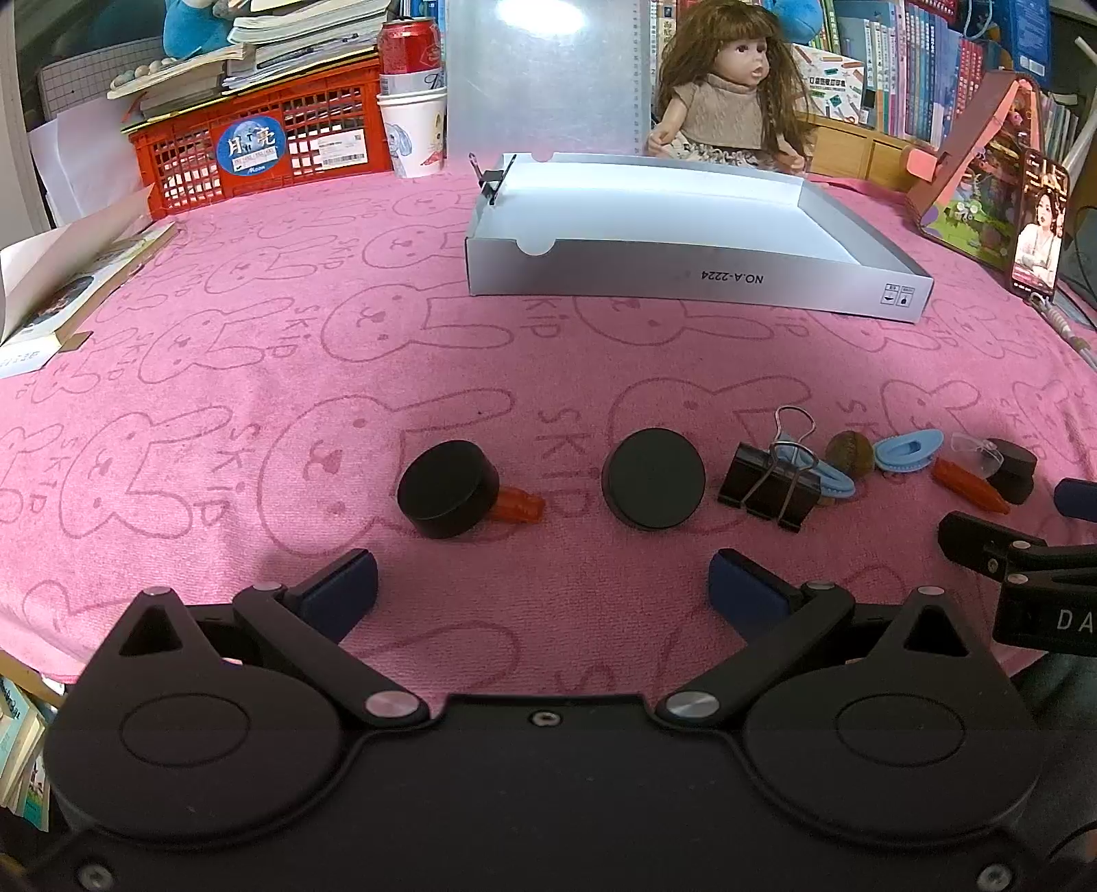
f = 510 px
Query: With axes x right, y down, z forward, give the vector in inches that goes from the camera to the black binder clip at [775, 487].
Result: (3.0, 0.7, 6.2)
